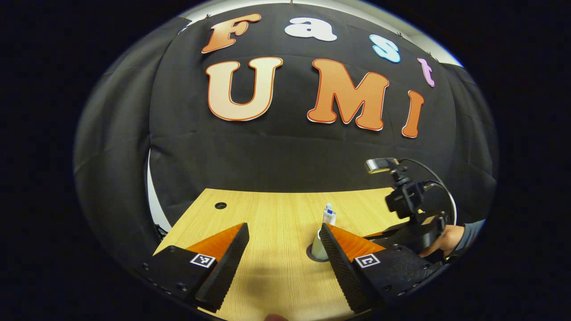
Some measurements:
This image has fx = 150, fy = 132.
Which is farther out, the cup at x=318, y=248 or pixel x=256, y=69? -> Pixel x=256, y=69
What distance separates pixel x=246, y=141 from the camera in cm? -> 60.2 cm
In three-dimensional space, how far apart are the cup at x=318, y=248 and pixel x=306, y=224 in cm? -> 19.6 cm
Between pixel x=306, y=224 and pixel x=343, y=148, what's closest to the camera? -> Pixel x=306, y=224
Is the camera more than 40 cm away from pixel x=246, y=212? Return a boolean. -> True
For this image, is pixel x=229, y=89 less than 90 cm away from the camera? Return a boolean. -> True
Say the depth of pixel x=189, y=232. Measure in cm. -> 37.8 cm
